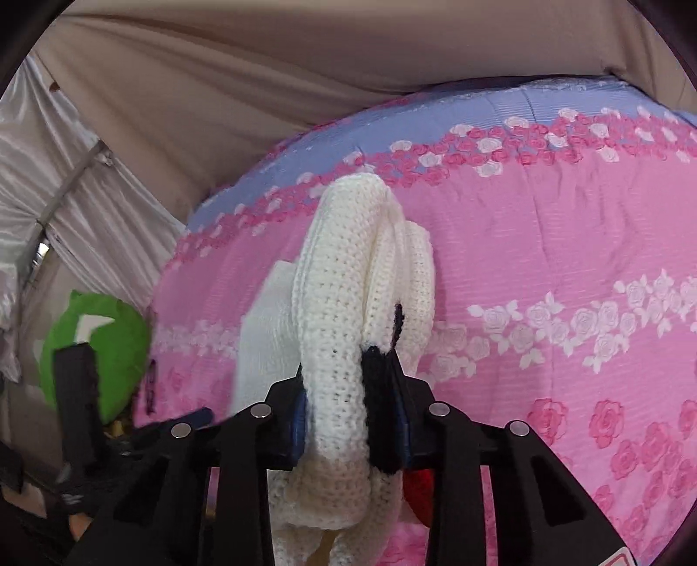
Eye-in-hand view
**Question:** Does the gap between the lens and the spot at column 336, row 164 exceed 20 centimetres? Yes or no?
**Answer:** Yes

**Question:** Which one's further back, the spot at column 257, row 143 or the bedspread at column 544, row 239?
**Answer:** The spot at column 257, row 143

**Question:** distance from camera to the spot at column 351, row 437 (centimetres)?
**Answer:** 9.2 centimetres

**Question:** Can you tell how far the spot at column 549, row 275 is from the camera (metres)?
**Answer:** 0.195 metres

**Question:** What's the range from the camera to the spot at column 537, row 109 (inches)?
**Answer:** 11.0 inches

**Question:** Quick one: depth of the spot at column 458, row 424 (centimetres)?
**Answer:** 6.9 centimetres

